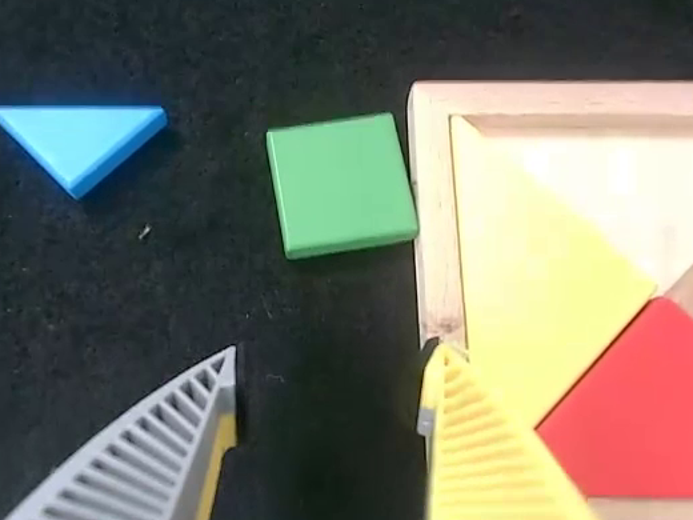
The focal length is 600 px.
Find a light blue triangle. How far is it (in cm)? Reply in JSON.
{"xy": [77, 139], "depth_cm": 16.3}
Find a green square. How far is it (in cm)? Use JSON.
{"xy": [340, 184], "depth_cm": 15.9}
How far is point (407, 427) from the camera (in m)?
0.151
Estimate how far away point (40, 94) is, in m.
0.175
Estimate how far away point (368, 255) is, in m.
0.163
